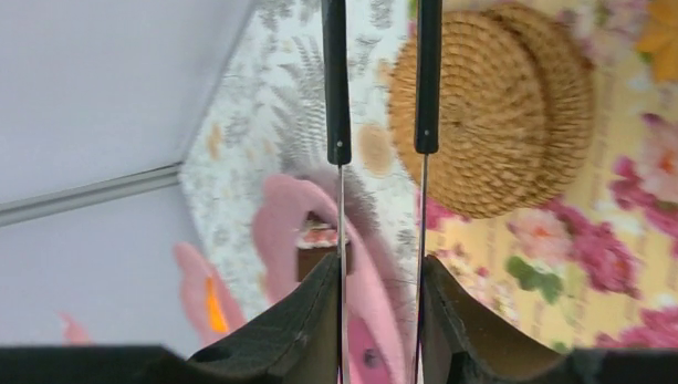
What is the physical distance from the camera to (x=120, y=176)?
0.854m

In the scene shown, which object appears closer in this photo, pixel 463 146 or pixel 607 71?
pixel 607 71

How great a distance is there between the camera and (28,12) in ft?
1.331

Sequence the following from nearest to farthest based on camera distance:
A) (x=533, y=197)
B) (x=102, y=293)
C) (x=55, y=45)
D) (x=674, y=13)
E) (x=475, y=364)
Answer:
(x=475, y=364) < (x=674, y=13) < (x=533, y=197) < (x=55, y=45) < (x=102, y=293)

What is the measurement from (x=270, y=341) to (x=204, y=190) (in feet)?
2.387

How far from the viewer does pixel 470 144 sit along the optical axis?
243 millimetres

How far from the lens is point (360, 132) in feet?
1.190

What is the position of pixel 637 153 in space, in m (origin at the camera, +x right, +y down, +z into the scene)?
(0.122, -0.016, 0.184)

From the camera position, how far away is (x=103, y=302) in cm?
82.4

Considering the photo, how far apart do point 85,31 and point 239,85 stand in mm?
150

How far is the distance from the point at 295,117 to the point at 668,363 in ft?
1.404

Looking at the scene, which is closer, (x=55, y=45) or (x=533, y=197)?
(x=533, y=197)

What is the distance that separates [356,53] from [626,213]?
213 mm

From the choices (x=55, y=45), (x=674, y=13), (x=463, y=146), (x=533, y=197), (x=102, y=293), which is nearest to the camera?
(x=674, y=13)

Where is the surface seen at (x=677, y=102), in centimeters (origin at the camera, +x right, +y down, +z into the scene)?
(12.7, -3.4, 16.8)

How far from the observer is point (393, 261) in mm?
369

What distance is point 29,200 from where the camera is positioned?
0.802 metres

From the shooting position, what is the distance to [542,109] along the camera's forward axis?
206 millimetres

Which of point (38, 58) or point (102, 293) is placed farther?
point (102, 293)

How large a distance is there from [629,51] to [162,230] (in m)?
0.845

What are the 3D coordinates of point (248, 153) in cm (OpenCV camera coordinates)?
(-10.4, -4.5, 57.3)

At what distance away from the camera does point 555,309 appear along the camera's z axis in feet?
0.785

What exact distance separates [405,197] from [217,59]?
0.338m
